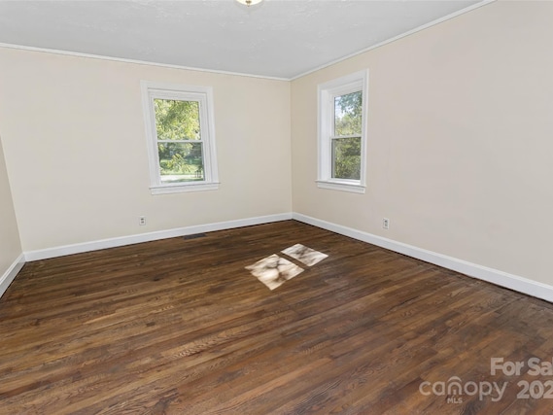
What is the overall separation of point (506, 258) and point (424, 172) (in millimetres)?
1141

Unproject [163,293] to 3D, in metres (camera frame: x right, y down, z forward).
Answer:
(-1.07, 0.81, 2.84)

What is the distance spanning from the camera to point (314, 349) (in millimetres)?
1982

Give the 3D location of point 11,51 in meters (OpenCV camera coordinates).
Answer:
(-2.98, -1.76, 3.39)

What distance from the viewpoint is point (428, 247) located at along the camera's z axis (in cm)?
338

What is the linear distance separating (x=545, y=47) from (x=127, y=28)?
368cm

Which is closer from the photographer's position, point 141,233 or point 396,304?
point 396,304

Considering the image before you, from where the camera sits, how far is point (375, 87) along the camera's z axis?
146 inches

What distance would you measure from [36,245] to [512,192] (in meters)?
5.25

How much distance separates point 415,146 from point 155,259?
338 cm

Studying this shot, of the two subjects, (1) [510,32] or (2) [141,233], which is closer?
(1) [510,32]

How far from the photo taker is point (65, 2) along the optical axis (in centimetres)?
248

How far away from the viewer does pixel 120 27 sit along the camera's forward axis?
9.75ft

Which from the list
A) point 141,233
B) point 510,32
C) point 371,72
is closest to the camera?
point 510,32

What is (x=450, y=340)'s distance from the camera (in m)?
2.02

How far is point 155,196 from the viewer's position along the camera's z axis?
4.44 m

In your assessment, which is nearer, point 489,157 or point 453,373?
point 453,373

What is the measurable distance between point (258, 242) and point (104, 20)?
3.01m

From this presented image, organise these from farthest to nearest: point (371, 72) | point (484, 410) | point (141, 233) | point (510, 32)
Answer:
point (141, 233) → point (371, 72) → point (510, 32) → point (484, 410)

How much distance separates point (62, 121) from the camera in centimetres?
373

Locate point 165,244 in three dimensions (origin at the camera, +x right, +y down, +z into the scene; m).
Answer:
(-1.59, 0.53, 4.30)

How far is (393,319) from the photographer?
2.30 metres

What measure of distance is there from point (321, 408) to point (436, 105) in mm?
2990
